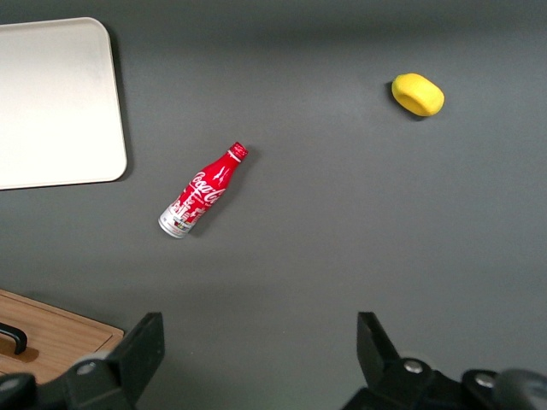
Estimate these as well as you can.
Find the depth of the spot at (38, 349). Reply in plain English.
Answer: The estimated depth of the spot at (38, 349) from the camera is 52.2 cm.
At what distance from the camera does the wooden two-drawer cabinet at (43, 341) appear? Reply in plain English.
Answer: Relative to the camera, the wooden two-drawer cabinet at (43, 341) sits at a depth of 53.8 cm.
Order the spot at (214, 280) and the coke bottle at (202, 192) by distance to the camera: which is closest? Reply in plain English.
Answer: Comparing how far the spot at (214, 280) and the coke bottle at (202, 192) are from the camera, the nearer is the coke bottle at (202, 192).
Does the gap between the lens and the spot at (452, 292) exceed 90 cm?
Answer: no
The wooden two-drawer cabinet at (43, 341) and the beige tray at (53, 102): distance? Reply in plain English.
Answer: The direct distance between the wooden two-drawer cabinet at (43, 341) and the beige tray at (53, 102) works out to 40.4 cm.
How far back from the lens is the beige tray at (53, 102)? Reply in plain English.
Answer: The depth of the beige tray at (53, 102) is 56.6 cm.
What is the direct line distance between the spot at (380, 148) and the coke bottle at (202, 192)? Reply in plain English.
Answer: The spot at (380, 148) and the coke bottle at (202, 192) are 30.6 cm apart.
